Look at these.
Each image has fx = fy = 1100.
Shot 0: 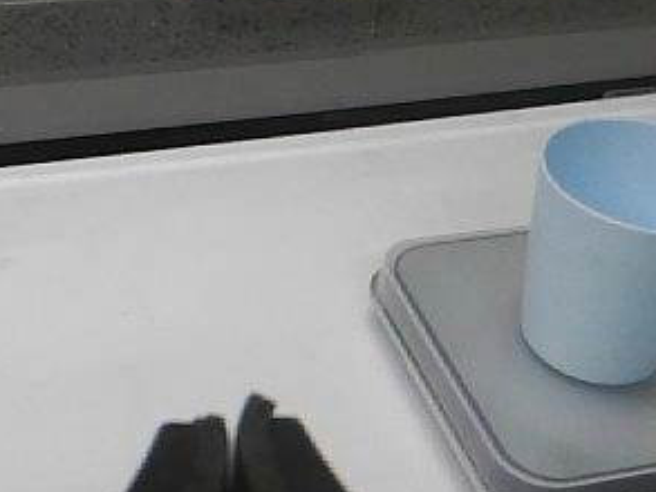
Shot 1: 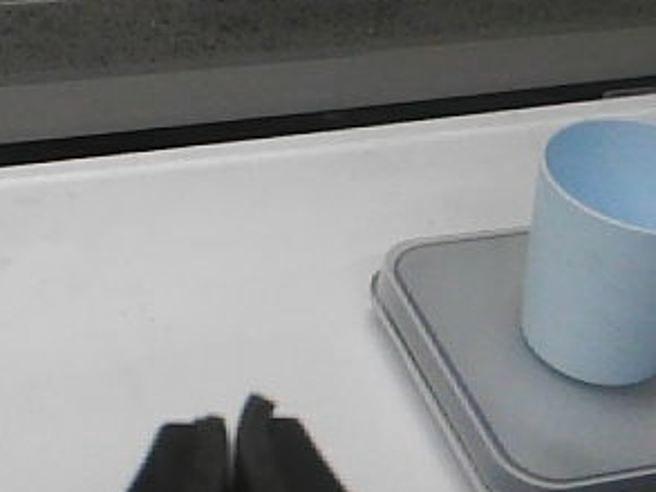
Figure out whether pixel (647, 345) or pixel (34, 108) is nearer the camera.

pixel (647, 345)

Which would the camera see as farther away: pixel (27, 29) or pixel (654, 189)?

pixel (27, 29)

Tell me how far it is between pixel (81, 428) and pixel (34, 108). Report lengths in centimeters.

20.2 centimetres

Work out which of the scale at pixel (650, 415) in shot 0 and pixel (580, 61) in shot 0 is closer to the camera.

the scale at pixel (650, 415) in shot 0

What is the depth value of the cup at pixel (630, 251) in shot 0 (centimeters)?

38.3 centimetres

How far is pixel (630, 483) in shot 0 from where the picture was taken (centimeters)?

40.6 centimetres

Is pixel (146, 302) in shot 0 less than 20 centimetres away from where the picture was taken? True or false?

false

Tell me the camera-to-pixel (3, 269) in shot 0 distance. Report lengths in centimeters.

50.4 centimetres

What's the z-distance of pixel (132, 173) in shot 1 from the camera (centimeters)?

57.6 centimetres

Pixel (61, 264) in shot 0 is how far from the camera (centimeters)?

51.2 centimetres

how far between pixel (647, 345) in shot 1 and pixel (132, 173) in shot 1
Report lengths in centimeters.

28.1 centimetres

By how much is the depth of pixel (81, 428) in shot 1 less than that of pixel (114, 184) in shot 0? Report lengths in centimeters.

13.4 centimetres

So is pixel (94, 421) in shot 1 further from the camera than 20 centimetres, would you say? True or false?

true

